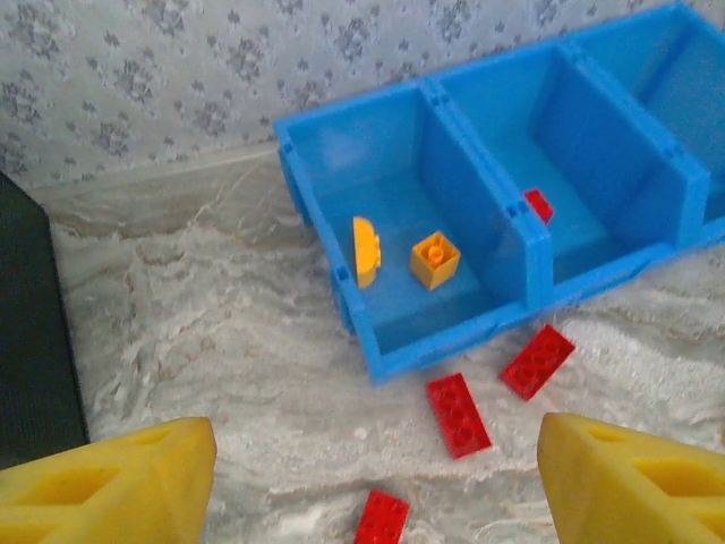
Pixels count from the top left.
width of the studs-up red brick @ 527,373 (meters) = 0.030
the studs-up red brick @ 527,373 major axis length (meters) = 0.066
